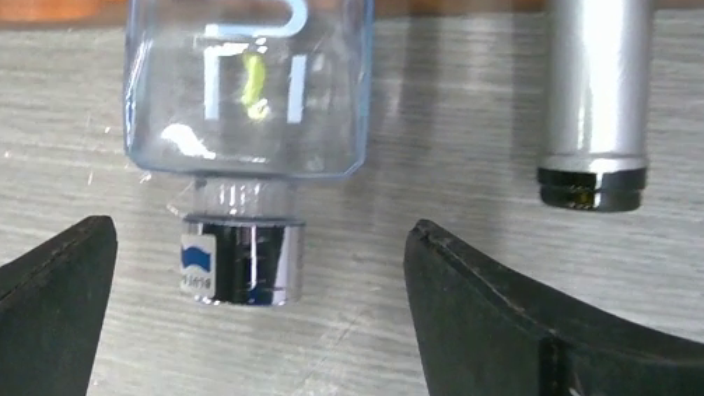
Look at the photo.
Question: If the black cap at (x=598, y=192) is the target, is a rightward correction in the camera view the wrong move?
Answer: no

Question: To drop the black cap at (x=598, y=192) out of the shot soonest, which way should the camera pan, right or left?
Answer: left

